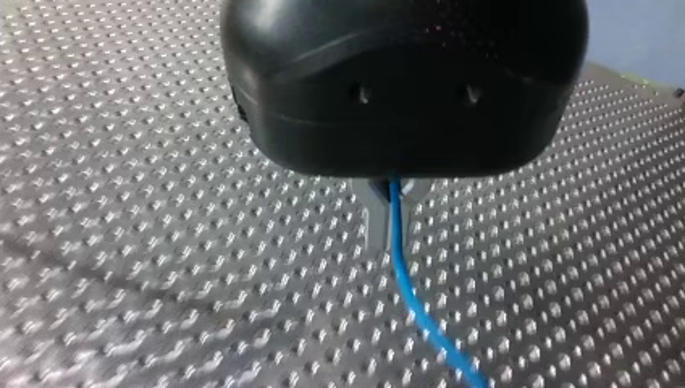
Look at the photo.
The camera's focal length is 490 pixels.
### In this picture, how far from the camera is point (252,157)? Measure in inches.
It's about 14.5 in away.

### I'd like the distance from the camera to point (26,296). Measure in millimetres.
Point (26,296) sits about 250 mm away.

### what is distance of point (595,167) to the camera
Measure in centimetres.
Its depth is about 47.8 cm.

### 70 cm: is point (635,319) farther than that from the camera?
no

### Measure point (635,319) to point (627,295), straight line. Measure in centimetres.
Roughly 2.1 cm.

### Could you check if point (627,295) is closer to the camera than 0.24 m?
no

